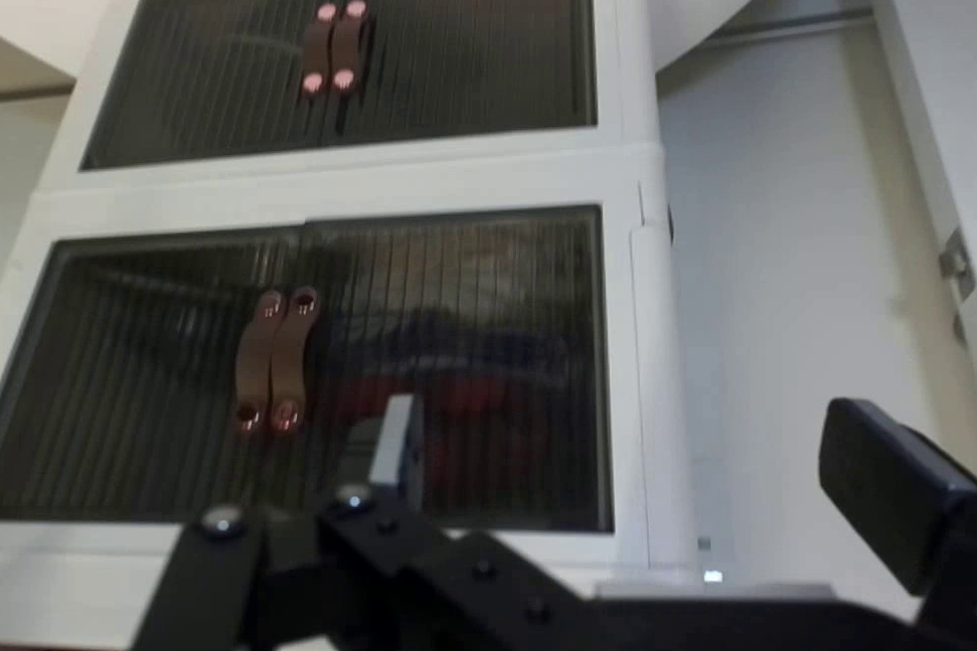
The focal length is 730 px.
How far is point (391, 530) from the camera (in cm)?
10.9
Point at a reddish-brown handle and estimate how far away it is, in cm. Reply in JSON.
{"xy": [305, 302], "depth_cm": 45.0}
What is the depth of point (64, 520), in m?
0.426
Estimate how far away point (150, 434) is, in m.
0.444
